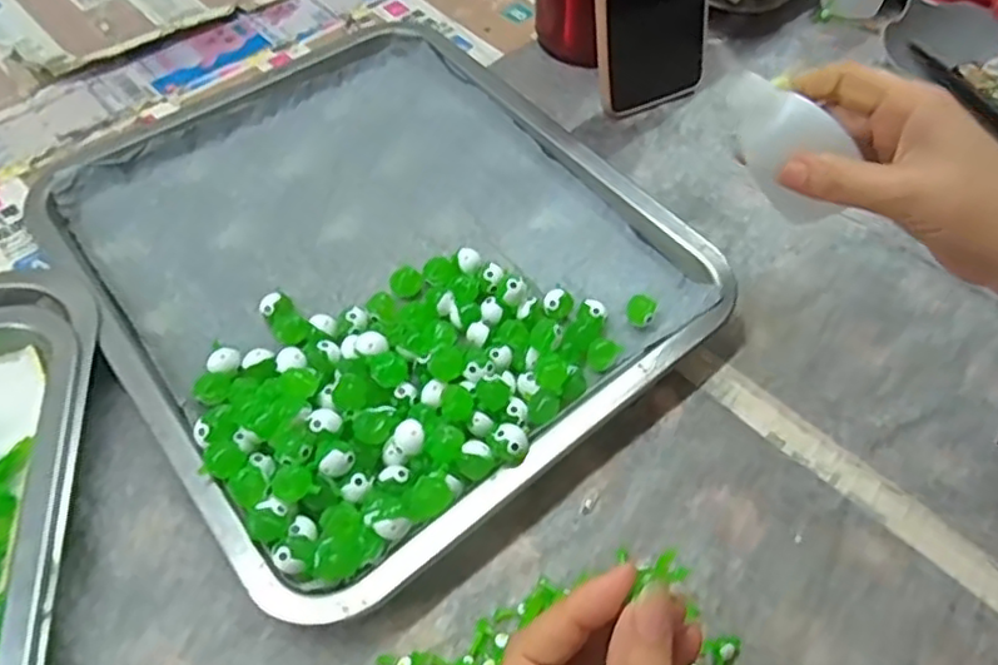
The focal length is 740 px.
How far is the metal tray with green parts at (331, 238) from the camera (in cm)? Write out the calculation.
Edges: (218, 547), (716, 246)
Real size ≈ 30.8 cm
Apparent size = sqrt((716 - 218)^2 + (547 - 246)^2) = 582 px
Distance = focal length * real size / apparent size = 740 * 30.8 / 582 = 39.2 cm
